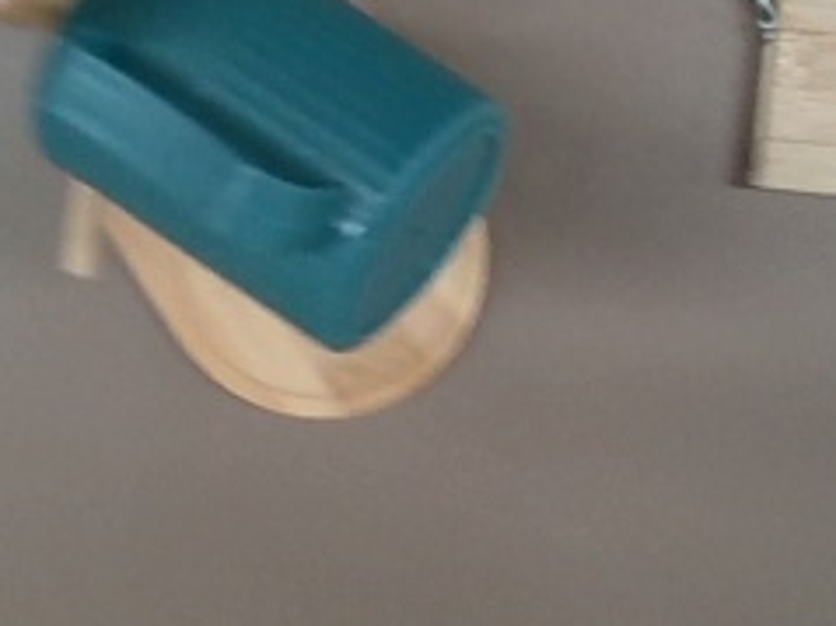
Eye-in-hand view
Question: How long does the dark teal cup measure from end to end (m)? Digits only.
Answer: 0.113

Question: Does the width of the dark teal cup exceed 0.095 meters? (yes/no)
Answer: No

